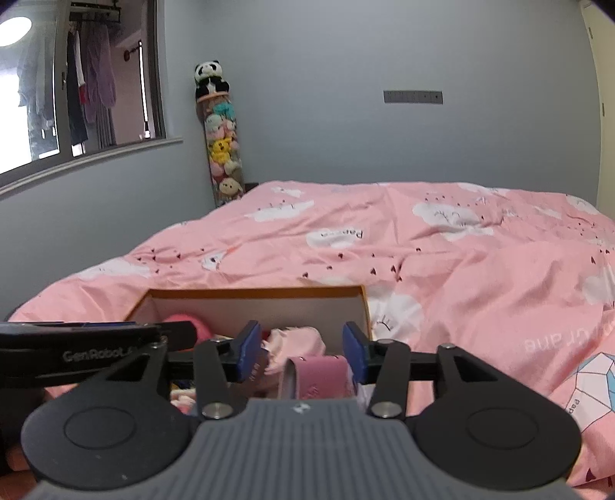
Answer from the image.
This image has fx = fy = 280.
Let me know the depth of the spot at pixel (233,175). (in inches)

About 87.3 inches

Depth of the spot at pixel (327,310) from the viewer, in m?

About 0.356 meters

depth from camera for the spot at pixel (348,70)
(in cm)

About 175.0 centimeters

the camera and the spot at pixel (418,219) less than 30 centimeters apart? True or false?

False

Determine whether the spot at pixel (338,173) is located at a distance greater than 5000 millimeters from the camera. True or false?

False

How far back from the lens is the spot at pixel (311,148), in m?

About 2.082 meters

